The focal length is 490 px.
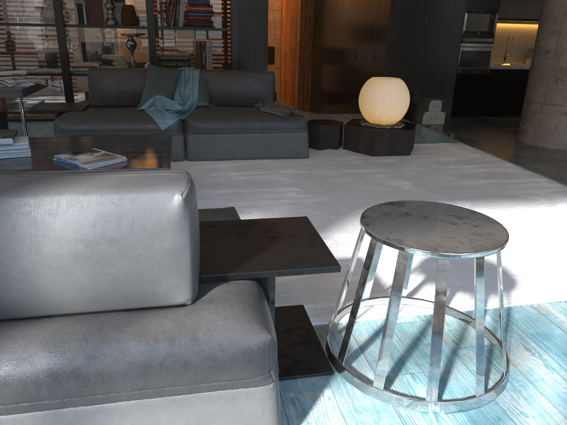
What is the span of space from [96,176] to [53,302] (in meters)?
0.32

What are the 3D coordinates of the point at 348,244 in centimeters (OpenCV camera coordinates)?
(33, 17, 254)

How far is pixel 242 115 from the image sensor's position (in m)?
4.07

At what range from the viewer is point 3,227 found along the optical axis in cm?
110

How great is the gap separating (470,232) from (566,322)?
0.77 m

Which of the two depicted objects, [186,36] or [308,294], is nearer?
[308,294]

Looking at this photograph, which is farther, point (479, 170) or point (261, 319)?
point (479, 170)

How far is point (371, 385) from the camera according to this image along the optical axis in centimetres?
148

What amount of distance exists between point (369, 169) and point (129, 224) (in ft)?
9.84

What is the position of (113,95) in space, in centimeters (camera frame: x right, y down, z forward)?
(-149, -102, 430)

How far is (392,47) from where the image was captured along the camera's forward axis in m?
6.10

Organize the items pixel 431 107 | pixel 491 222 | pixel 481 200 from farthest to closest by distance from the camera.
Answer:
pixel 431 107 > pixel 481 200 > pixel 491 222

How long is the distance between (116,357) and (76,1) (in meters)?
5.80

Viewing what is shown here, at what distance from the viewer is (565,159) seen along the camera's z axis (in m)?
6.42

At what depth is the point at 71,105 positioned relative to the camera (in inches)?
166

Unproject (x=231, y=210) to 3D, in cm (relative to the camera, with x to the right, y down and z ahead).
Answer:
(-21, -1, 196)

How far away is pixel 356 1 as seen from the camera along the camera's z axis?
700 centimetres

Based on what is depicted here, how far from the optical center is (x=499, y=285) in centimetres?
146

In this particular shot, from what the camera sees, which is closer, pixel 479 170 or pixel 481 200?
pixel 481 200

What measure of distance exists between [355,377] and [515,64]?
1041 centimetres

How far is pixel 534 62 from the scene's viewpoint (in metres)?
7.07

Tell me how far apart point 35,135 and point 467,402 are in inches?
188

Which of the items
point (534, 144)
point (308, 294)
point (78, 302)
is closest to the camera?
point (78, 302)
